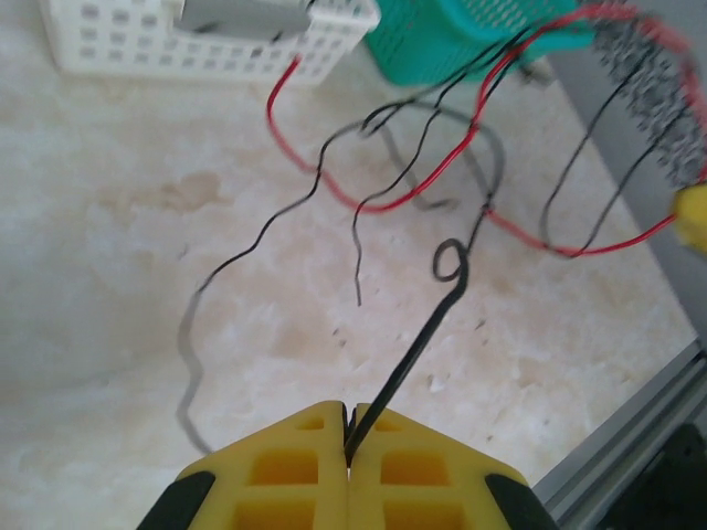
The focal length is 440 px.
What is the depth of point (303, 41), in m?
0.30
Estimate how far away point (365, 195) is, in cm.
35.5
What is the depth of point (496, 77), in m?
0.54
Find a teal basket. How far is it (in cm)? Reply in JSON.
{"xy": [423, 39], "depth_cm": 36.5}
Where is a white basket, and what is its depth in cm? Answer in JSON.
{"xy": [102, 38], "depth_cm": 24.2}
